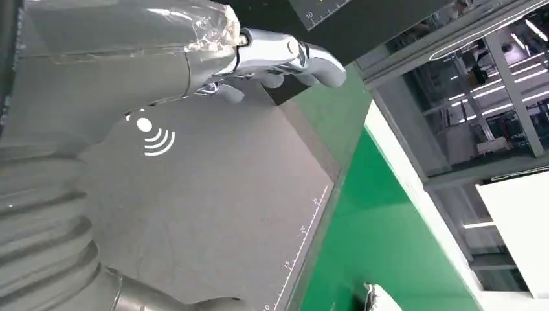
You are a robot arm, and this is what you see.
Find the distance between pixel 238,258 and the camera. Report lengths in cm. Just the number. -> 27.2
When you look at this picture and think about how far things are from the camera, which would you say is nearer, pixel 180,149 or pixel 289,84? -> pixel 180,149
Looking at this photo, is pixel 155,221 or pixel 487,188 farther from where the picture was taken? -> pixel 487,188
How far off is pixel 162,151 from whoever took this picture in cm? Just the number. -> 24.7
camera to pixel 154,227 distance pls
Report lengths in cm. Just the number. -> 22.0
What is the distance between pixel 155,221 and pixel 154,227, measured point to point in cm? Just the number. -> 0.5
